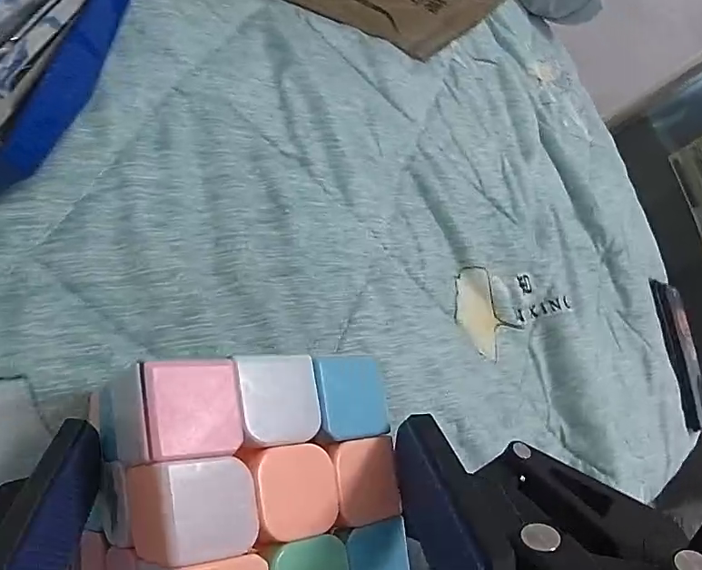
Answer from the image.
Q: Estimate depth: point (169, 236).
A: 7.5 inches.
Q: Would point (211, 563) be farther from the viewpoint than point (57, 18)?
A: No.
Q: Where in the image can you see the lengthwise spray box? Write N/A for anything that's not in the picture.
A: N/A
